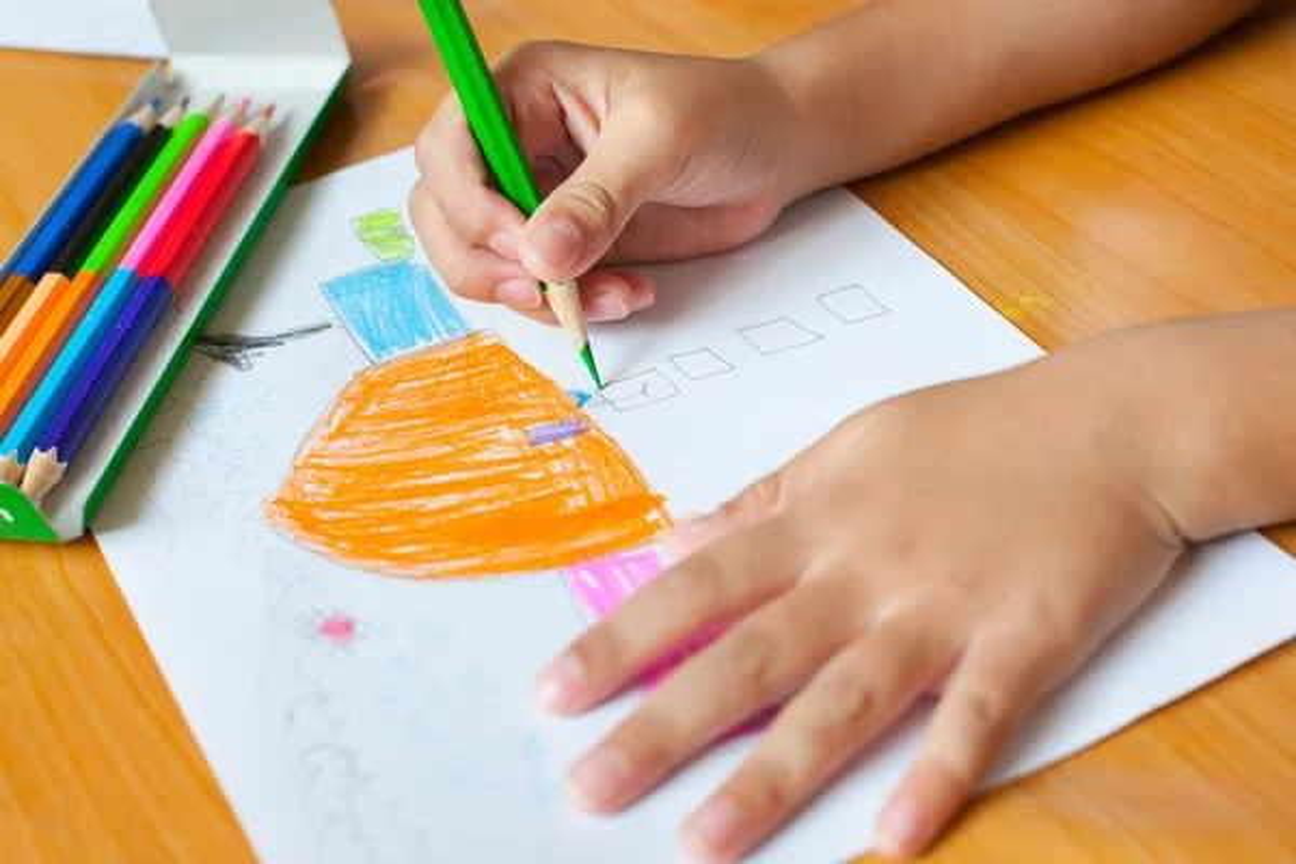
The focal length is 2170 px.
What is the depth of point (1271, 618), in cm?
45.8
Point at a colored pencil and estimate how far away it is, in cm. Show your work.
Position in the image: (143, 309)
Opposite edges: (31, 500), (268, 111)
Apparent size = √((268 - 31)² + (500 - 111)²) = 456 px
True size ≈ 11.5 cm
Distance = focal length · true size / apparent size = 2170 · 11.5 / 456 = 54.7 cm
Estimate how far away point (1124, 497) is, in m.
0.469
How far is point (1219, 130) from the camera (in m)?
0.581
